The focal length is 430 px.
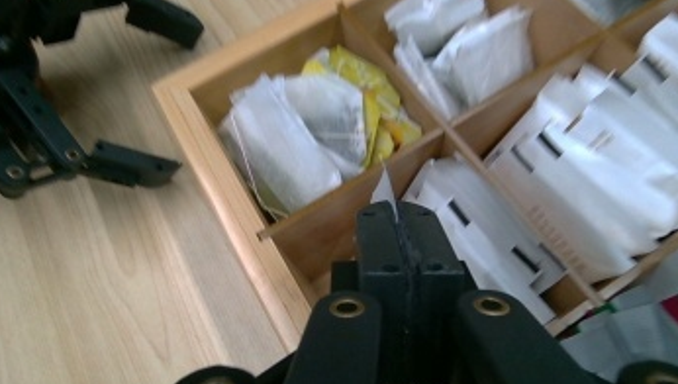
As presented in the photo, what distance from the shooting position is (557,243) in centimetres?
12.7

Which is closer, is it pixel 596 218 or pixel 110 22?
pixel 596 218

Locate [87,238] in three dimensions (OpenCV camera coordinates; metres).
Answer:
(-0.133, 0.025, 0.229)

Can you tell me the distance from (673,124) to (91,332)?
0.256m

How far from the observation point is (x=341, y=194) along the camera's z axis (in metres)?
0.139

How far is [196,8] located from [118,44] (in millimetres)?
56

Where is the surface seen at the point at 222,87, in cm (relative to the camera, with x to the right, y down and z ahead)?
(-4.5, -4.1, 17.0)

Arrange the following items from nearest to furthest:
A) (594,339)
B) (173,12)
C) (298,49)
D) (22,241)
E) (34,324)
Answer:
(594,339) < (298,49) < (34,324) < (22,241) < (173,12)

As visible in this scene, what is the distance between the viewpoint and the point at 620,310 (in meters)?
0.101

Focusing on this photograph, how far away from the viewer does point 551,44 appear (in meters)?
0.171

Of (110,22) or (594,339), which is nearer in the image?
(594,339)

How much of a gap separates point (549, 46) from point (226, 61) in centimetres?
13.0

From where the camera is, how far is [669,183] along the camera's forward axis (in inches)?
5.11

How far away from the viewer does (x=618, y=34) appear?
15.2 centimetres

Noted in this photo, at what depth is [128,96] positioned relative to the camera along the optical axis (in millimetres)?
269

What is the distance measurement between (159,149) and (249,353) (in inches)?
5.08

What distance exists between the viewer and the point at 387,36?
0.189 metres

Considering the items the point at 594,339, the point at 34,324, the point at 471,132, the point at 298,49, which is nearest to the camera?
the point at 594,339

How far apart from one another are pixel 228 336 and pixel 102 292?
0.070 m

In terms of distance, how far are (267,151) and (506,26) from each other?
10.9 cm

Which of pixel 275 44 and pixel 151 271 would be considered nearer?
pixel 275 44

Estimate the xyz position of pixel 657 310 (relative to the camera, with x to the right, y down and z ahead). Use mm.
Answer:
(77, 29, 99)

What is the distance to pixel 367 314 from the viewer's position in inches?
2.65
